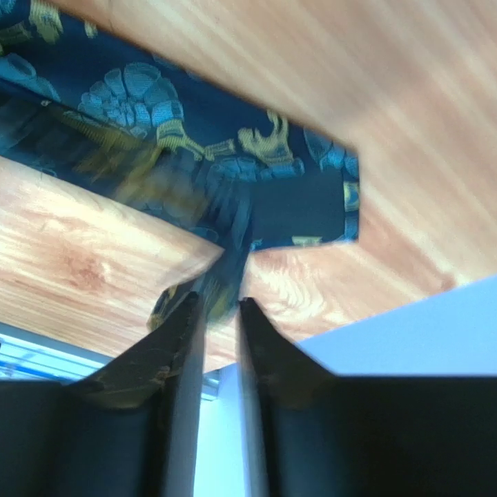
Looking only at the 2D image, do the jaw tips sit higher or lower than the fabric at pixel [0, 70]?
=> In the 2D image, the jaw tips appear lower than the fabric at pixel [0, 70].
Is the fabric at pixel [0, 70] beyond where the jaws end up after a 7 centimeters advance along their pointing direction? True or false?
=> False.
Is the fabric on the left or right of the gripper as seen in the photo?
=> My answer: left.
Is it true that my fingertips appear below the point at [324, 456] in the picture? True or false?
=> False.
